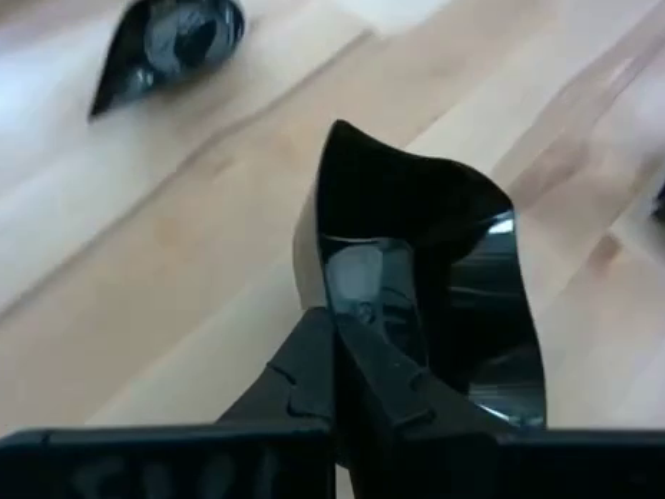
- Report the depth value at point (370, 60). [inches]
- It's about 8.8 inches away.
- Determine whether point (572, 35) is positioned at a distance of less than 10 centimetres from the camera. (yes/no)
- no
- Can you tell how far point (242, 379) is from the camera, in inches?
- Point (242, 379) sits about 6.3 inches away.
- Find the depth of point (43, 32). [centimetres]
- Looks like 19.5 centimetres.
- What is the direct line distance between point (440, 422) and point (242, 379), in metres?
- roughly 0.112 metres
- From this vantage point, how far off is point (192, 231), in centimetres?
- About 17.6 centimetres.
